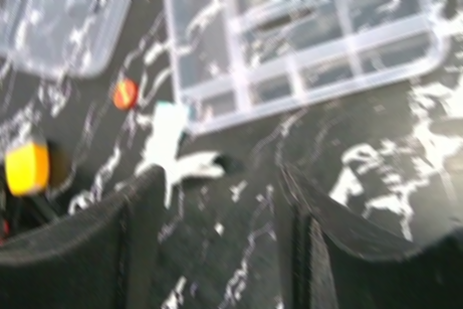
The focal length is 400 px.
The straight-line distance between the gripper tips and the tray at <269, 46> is 20 cm.
